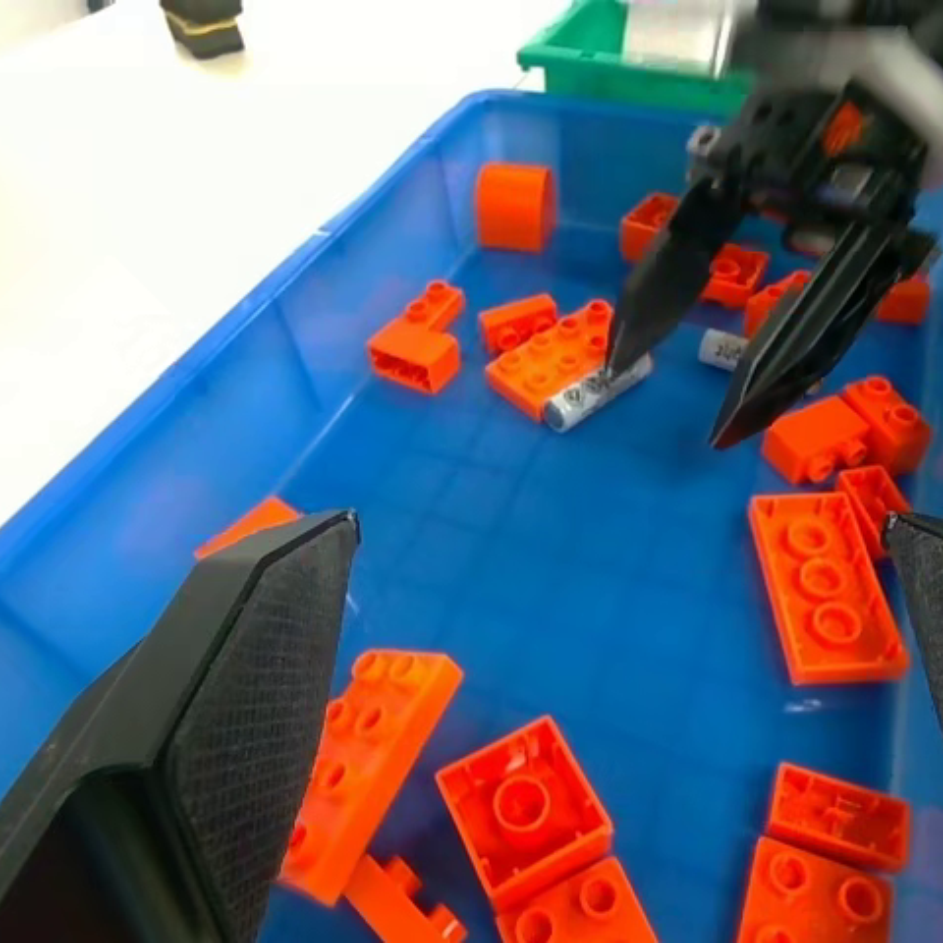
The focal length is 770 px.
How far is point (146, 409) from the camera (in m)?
0.209
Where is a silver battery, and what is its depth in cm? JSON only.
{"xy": [598, 388], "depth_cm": 27.8}
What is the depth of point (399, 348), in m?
0.293
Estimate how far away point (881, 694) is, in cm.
20.3
